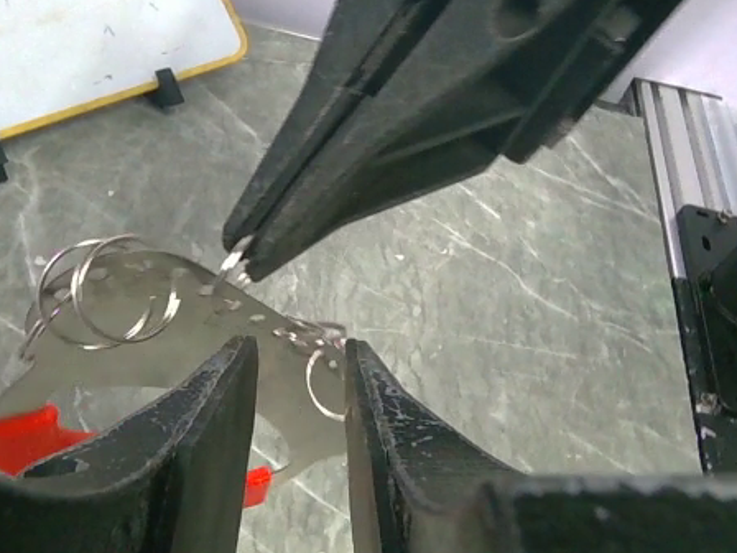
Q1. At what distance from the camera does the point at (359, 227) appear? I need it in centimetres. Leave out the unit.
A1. 49.2

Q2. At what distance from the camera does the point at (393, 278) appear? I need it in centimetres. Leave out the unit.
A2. 46.7

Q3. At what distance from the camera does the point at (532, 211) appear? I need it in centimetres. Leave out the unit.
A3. 53.8

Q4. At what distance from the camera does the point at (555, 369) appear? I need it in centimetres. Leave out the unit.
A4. 44.3

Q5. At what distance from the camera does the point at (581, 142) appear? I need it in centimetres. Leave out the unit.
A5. 60.9

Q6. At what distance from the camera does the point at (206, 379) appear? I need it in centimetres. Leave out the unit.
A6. 11.2

